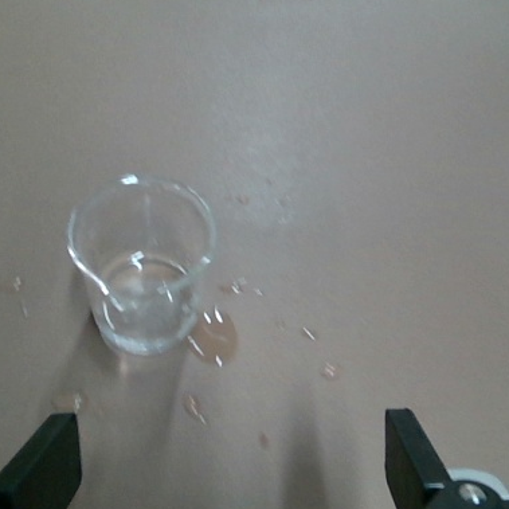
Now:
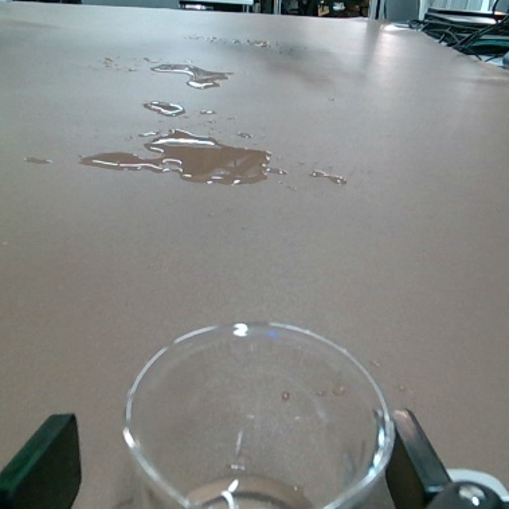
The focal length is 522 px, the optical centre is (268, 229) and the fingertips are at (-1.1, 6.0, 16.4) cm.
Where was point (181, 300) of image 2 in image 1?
[141, 109]
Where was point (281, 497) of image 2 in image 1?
[175, 264]
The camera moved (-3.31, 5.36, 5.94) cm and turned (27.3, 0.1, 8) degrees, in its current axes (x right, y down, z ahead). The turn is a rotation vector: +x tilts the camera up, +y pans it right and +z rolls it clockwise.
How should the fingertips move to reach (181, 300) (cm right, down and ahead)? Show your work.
Match in image 1: (141, 109)
Lens distortion: small
Without the rotation = (141, 109) rotated by (-27.3, -0.1, -8) degrees = (140, 381)
Parallax in y = 381 - 300 = 81 px
Pixels from centre = 381 - 229 = 152 px
Depth = (focal length × move down - pixels from centre × move ahead) / parallax = (522 × 5.36 - 152 × 5.94) / 81 = (2797.92 - 902.88) / 81 = 1895.04 / 81 = 23.4 cm
Right of the camera = (x - centre x) × depth / focal length = (181 - 268) × 23.4 / 522 = -3.9 cm
Down from the camera = (y - centre y) × depth / focal length = (300 - 229) × 23.4 / 522 = 3.2 cm
Offset = (right, down, depth) - fingertips = (-3.9, 3.2, 23.4) - (-1.1, 6.0, 16.4) = (-2.8, -2.8, 7.0) cm
If I closed now, would that point be between the fingertips? no
